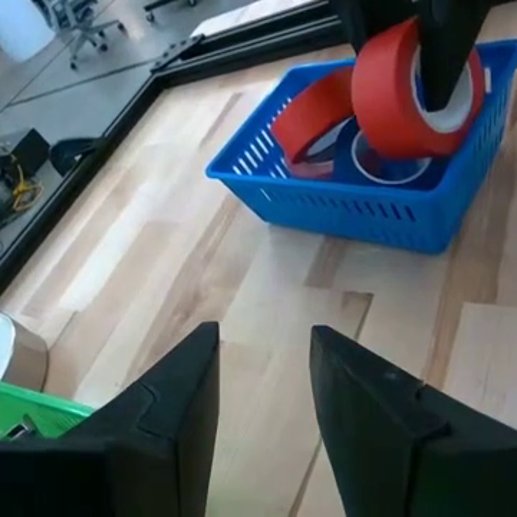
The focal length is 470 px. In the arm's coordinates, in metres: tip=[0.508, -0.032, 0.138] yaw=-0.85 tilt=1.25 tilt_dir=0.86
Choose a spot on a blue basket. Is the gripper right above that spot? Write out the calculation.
Blue basket: pixel (362, 217)
Spot straight below the gripper: below the picture
Gap right in the picture ≈ 0.036 m
Gap up in the picture ≈ 0.131 m
Picture right, in the arm's axes = (cos(yaw), sin(yaw)) = (cos(-0.85), sin(-0.85)) = (0.660, -0.751)
Picture up, in the arm's axes = (-sin(yaw), cos(yaw)) = (0.751, 0.660)
Move = gap right × picture right + gap up × picture up = 0.036 × (0.660, -0.751) + 0.131 × (0.751, 0.660) = (0.122, 0.059) m
Goal = tip + move = (0.508, -0.032) + (0.122, 0.059) = (0.630, 0.027) m
Length of the move = √(0.122² + 0.059²) = 0.136 m
Lined up (within 0.02 m)? 0.136 ≥ 0.02, so no
